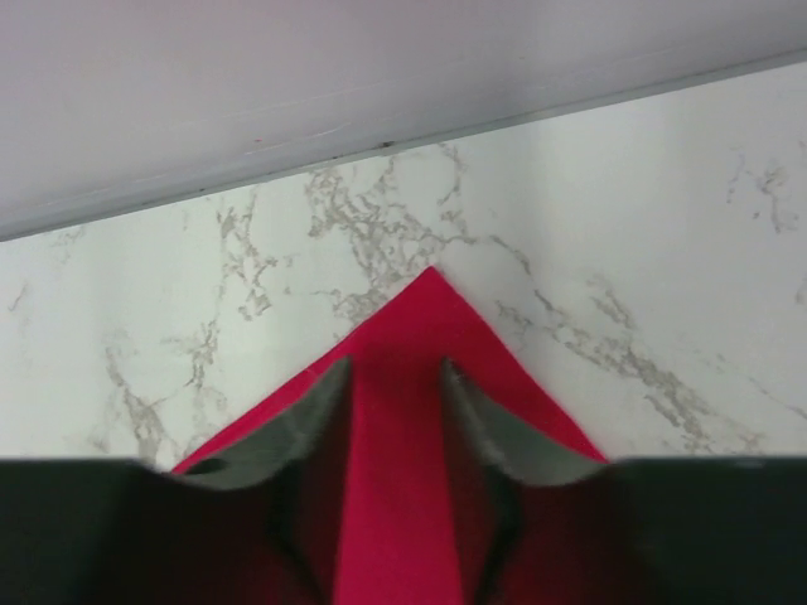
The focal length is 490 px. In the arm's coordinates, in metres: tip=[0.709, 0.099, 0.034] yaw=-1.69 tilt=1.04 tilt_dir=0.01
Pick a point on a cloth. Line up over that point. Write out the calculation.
Cloth: pixel (401, 553)
Where the gripper would land: (400, 373)
Offset right in the image ≈ -0.001 m
Offset up in the image ≈ -0.054 m
Image right, in the arm's axes = (cos(yaw), sin(yaw)) = (cos(-1.69), sin(-1.69)) = (-0.119, -0.993)
Image up, in the arm's axes = (-sin(yaw), cos(yaw)) = (0.993, -0.119)
Move = offset right × image right + offset up × image up = -0.001 × (-0.119, -0.993) + (-0.054) × (0.993, -0.119) = (-0.054, 0.007) m
Target = tip + move = (0.709, 0.099) + (-0.054, 0.007) = (0.655, 0.106) m
Distance to move = √((-0.054)² + 0.007²) = 0.054 m
Lined up before moving (within 0.02 m)? 0.054 ≥ 0.02, so no
